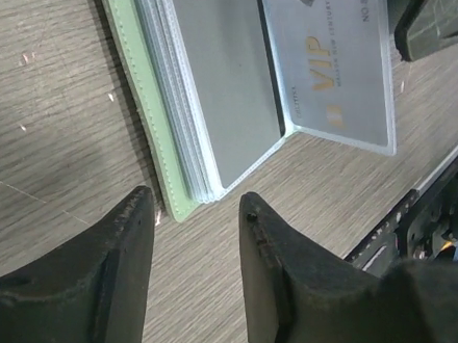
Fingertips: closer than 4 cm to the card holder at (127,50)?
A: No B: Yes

A

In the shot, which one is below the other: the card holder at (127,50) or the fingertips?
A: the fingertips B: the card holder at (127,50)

A

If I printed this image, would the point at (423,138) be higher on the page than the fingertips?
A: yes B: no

A

